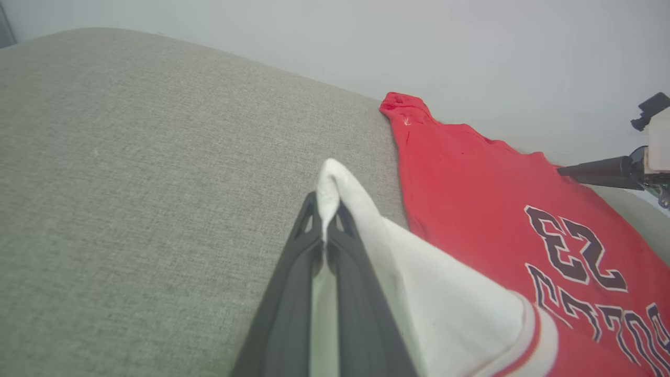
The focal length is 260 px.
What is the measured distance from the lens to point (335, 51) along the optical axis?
0.491 meters

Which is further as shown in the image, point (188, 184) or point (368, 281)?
point (188, 184)

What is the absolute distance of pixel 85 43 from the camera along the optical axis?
26.0 centimetres

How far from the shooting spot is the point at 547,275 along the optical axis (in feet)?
0.658

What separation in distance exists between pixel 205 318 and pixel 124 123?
0.519 ft

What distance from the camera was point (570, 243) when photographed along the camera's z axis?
0.242m

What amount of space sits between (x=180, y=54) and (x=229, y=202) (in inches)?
9.54

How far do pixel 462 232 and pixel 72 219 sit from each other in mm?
254

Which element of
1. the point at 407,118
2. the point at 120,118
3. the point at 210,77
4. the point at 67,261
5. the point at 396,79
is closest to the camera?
the point at 67,261

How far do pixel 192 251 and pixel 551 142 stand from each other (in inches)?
30.40

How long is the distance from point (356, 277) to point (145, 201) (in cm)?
14.1

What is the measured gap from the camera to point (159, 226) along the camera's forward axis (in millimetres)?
138

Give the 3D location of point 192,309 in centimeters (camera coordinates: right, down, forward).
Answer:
(-6.5, 6.1, 11.8)

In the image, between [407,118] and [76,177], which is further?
[407,118]

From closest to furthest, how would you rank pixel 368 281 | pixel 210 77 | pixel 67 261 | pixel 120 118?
1. pixel 368 281
2. pixel 67 261
3. pixel 120 118
4. pixel 210 77

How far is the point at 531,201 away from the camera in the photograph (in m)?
0.276

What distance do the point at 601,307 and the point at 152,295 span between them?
0.317 metres

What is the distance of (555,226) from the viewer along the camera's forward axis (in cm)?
25.5

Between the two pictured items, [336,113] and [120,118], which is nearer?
[120,118]

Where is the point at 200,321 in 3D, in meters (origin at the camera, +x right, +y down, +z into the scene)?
(-0.061, 0.065, 0.115)

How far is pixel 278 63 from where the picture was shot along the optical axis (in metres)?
0.509

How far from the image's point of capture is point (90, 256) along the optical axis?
0.119 m

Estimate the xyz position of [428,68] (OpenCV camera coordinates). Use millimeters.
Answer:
(192, -224, 503)
